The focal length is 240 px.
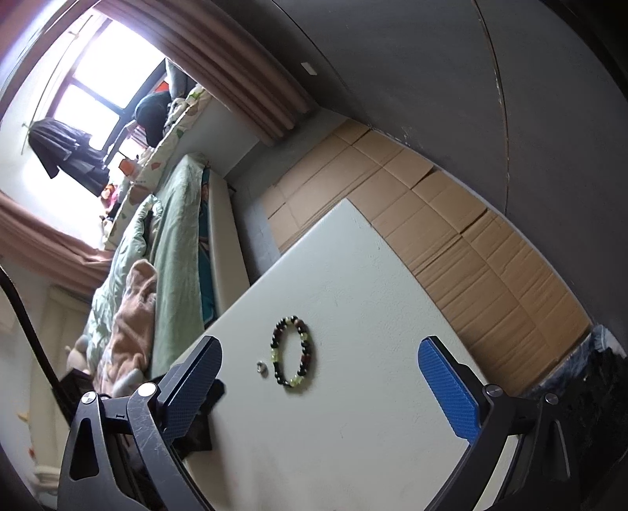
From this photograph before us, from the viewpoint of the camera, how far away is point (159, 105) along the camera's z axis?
1238mm

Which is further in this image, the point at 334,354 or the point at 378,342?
the point at 334,354

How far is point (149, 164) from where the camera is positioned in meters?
1.24

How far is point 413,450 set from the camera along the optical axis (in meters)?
0.13

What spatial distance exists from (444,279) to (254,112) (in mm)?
1347

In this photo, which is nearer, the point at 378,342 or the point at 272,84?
the point at 378,342

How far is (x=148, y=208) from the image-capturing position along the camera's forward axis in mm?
892

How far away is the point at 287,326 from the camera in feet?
0.83

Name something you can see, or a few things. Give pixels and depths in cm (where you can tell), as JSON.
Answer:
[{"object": "small silver ring", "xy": [261, 366]}, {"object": "white table", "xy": [353, 440], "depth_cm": 16.5}]

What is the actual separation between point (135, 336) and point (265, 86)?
143.4 centimetres

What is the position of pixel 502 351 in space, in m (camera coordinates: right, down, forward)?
(0.435, 0.189, 0.425)

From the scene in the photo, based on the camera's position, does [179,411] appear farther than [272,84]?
No

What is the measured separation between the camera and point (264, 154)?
1565mm

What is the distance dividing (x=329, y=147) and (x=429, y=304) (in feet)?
3.76

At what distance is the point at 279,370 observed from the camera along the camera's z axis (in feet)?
0.78

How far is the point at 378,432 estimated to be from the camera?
0.512 feet

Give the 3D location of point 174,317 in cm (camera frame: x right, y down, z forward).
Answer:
(-33.7, 10.9, 49.0)

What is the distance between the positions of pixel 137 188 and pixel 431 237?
5.963ft
